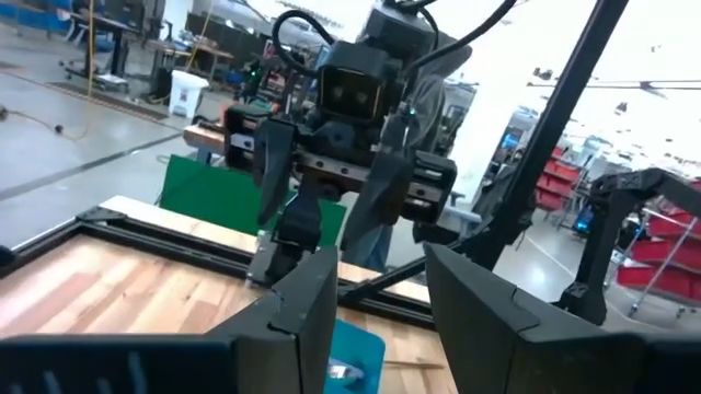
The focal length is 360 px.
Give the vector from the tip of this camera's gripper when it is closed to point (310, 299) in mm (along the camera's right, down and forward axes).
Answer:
(-18, 1, -40)

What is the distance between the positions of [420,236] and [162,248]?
6.093 ft

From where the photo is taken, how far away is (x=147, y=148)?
368.9cm

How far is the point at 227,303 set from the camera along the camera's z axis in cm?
59.7

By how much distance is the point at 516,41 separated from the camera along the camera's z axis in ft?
13.321

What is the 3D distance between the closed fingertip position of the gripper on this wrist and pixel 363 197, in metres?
0.125

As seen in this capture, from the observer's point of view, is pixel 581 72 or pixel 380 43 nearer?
pixel 380 43

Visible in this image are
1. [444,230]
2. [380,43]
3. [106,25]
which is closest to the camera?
[380,43]

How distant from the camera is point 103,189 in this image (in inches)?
102.49

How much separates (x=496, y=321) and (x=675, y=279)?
16.317ft

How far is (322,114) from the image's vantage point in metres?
0.278

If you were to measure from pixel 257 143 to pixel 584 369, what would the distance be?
0.249m

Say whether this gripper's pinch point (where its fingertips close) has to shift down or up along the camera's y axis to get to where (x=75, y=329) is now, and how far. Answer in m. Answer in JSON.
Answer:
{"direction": "down", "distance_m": 0.148}

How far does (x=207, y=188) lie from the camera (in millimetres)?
1645

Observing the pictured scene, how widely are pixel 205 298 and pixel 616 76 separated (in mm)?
5468

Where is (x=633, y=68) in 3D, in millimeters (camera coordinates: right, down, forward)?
(3387, -1585, 4223)

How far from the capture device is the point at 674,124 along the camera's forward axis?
4209 millimetres

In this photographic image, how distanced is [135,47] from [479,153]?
196.11 inches

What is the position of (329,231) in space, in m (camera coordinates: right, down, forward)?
(-0.106, 0.142, 1.599)

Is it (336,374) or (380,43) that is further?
(336,374)

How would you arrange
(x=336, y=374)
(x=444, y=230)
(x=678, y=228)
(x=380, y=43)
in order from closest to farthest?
(x=380, y=43) < (x=336, y=374) < (x=444, y=230) < (x=678, y=228)

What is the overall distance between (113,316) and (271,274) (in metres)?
0.253

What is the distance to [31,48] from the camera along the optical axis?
16.770ft

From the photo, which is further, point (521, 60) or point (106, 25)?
point (106, 25)

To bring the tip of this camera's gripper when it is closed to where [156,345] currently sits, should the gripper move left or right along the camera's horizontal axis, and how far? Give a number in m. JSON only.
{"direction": "left", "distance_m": 0.030}

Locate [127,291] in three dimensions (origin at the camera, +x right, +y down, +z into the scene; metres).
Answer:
(-0.348, 0.142, 0.543)

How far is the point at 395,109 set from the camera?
0.860 ft
